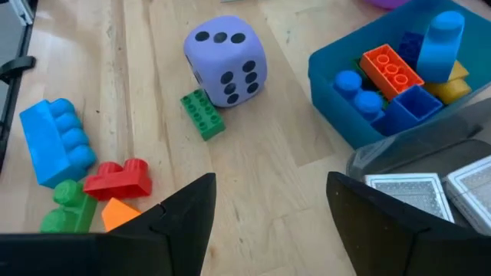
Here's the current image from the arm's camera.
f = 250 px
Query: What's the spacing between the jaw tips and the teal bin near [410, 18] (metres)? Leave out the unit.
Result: 0.321
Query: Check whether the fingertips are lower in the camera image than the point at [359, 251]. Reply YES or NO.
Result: NO
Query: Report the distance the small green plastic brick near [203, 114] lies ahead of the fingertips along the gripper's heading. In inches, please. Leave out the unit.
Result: 7.9
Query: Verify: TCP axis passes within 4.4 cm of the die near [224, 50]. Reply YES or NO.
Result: NO
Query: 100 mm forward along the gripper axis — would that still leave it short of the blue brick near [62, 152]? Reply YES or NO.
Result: YES
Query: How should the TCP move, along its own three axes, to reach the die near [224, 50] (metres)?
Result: 0.035 left, 0.052 up, 0.188 forward
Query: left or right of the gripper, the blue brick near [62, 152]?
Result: left
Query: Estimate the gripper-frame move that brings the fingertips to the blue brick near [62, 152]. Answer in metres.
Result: 0.229 left, 0.061 down, 0.169 forward
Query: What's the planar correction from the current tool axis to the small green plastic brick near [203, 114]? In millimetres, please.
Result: 64 left, 23 down
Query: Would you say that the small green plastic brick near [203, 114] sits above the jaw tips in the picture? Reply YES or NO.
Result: YES
